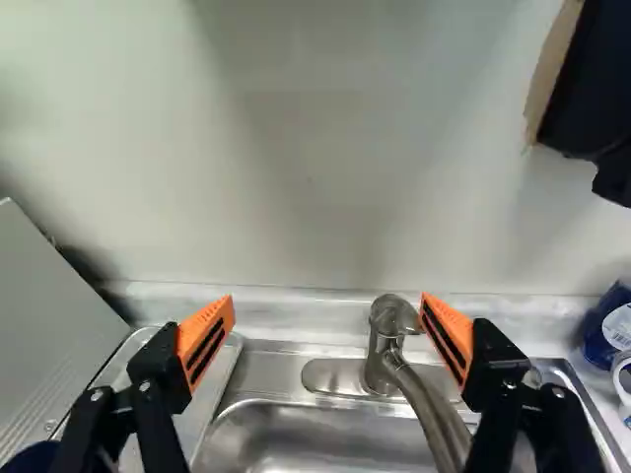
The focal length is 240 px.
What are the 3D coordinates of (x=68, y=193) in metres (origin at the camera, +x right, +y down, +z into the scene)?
(-0.395, -0.081, 0.355)

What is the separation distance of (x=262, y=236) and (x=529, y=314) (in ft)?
1.451

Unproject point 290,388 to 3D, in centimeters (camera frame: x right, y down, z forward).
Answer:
(-5.6, 23.6, 38.9)

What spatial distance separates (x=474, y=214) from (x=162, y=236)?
47.2cm

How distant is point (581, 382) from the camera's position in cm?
35.5

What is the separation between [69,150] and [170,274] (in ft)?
0.777

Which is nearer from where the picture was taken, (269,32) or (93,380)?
(269,32)

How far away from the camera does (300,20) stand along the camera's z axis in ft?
0.681

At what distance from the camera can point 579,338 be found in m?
0.376

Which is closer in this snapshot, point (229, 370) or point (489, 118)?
point (489, 118)

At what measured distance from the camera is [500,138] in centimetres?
24.9

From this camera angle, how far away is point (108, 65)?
0.797ft

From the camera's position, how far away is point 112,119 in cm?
27.9

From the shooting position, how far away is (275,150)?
0.282 m

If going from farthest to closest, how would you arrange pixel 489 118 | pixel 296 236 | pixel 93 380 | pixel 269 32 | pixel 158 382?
pixel 93 380 > pixel 296 236 > pixel 489 118 > pixel 269 32 > pixel 158 382

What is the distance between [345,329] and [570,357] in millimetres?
380

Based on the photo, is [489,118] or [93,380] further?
[93,380]

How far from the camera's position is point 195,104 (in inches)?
10.24

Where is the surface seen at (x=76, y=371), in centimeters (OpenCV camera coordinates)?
(-39.4, 20.0, 36.3)

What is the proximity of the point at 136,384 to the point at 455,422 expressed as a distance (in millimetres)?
206

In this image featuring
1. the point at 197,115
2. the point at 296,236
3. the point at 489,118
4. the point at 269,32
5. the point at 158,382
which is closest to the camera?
the point at 158,382

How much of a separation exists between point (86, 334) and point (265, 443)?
0.370m

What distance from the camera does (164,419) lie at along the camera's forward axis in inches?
3.60
